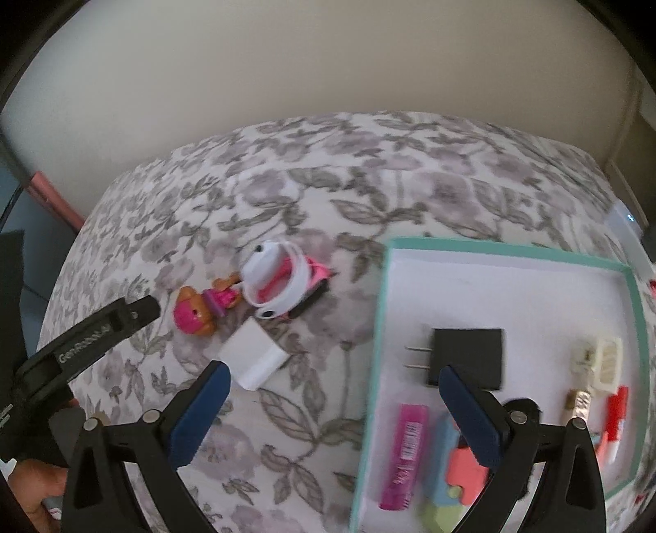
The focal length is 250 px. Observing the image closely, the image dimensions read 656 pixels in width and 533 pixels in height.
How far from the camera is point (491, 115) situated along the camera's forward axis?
0.294m

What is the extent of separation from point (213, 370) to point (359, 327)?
4.84 inches

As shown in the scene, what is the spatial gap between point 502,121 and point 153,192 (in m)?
0.665

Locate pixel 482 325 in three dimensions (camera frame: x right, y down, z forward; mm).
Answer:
(116, 28, 169)

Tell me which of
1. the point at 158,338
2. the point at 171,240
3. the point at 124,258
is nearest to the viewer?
the point at 158,338

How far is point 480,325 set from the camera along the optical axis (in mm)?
170

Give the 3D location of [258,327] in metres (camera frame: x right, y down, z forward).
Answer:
(-0.055, 0.029, 0.181)

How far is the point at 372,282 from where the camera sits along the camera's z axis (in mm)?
207

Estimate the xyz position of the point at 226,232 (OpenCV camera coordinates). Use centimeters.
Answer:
(-12.2, -6.5, 26.8)

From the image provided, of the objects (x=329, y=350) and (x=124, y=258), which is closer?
(x=329, y=350)

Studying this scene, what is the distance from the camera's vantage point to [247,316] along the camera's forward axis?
0.709 ft

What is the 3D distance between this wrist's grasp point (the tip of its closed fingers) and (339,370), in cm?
5.8

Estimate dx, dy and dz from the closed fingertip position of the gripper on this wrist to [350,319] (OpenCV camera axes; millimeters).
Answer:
(13, -13, 68)

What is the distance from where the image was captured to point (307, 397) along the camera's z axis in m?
0.177

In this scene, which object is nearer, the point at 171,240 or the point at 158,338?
the point at 158,338

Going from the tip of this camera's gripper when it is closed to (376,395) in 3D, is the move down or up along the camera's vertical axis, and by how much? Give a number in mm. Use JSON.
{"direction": "down", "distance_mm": 31}

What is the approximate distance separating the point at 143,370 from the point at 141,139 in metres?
0.629

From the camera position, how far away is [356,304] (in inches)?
7.94

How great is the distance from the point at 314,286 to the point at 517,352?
17.2 centimetres

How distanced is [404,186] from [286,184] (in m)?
0.132

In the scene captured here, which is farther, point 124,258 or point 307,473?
point 124,258

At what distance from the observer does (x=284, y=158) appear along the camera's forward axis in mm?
311

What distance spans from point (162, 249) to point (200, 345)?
164 millimetres

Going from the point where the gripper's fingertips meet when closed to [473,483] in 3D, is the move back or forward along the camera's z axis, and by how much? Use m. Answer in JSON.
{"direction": "back", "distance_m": 0.023}

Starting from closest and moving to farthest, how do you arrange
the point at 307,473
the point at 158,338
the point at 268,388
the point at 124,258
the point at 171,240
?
1. the point at 307,473
2. the point at 268,388
3. the point at 158,338
4. the point at 171,240
5. the point at 124,258

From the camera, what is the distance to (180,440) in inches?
2.32

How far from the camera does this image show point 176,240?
284 mm
